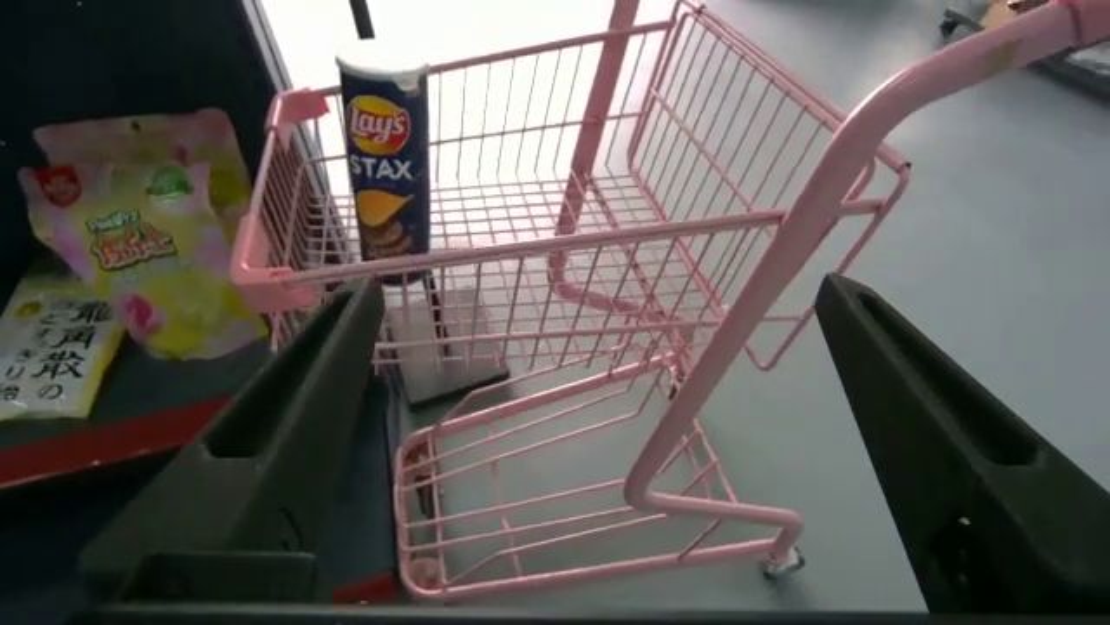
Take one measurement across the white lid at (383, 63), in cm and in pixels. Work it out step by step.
True span ≈ 6.5 cm
Opposite edges: (336, 58), (428, 68)
Span in the image = sqrt((428 - 336)^2 + (68 - 58)^2) = 93 px
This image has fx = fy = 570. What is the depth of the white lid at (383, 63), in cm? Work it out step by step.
Distance from the camera = focal length * true span / span in the image = 570 * 6.5 / 93 = 39.8 cm
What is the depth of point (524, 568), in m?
0.950
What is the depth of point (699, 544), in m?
0.947
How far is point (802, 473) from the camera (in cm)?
110.2
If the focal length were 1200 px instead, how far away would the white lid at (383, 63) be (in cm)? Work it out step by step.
Distance from the camera = focal length * true span / span in the image = 1200 * 6.5 / 93 = 83.9 cm
